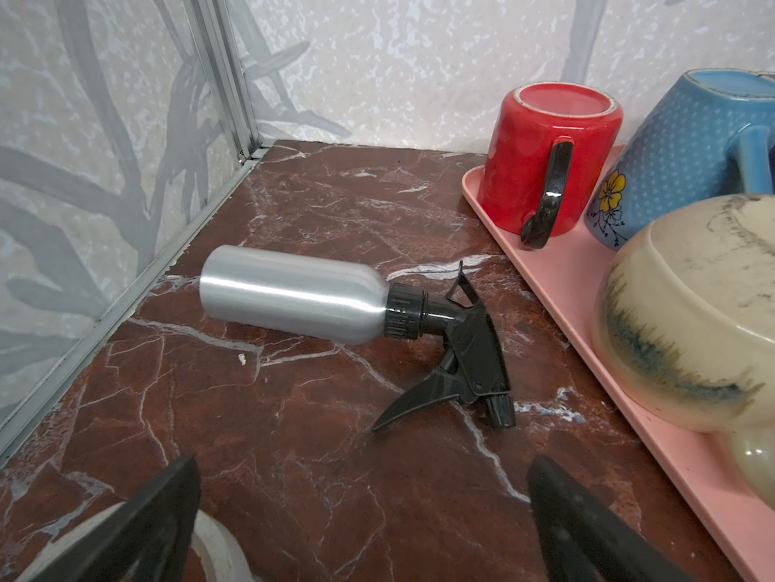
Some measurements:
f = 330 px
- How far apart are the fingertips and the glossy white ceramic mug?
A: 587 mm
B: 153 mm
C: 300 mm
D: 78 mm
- B
